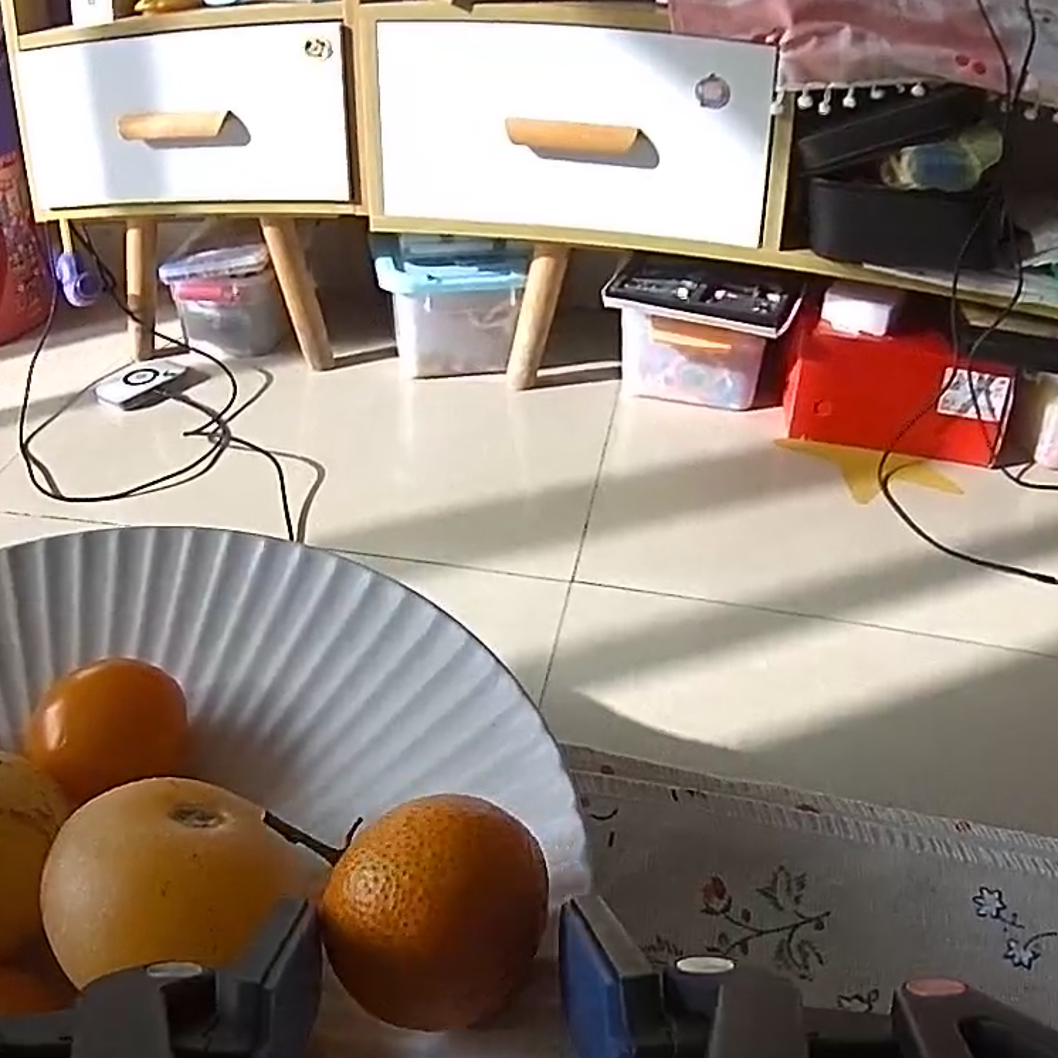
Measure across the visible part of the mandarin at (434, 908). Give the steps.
True size ≈ 3.3 cm
Edge pixels: (434, 796), (434, 1031)
Size in pixels = 1031 − 796 = 235 px
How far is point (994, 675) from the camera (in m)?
0.748
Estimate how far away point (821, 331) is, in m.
0.923
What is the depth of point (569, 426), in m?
1.024
